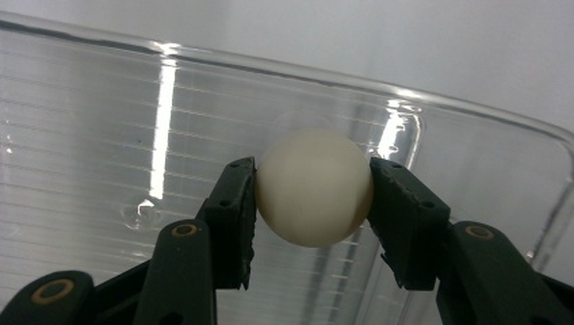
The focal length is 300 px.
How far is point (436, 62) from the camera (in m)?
0.136
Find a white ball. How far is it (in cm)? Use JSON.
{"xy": [313, 187], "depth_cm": 7.7}
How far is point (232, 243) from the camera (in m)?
0.072
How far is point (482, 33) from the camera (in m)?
0.132
